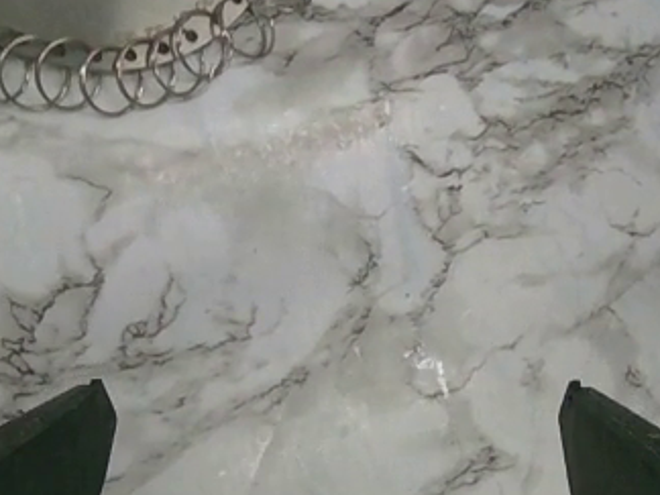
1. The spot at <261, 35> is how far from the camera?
Approximately 30 centimeters.
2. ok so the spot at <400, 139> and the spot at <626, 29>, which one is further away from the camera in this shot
The spot at <626, 29>.
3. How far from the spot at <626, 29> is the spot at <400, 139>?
Approximately 14 centimeters.
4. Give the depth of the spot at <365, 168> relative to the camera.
Approximately 31 centimeters.
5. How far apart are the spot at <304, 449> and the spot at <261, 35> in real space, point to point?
Approximately 15 centimeters.
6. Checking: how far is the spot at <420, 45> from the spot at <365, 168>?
Approximately 6 centimeters.
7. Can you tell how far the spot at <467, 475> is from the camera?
Approximately 33 centimeters.
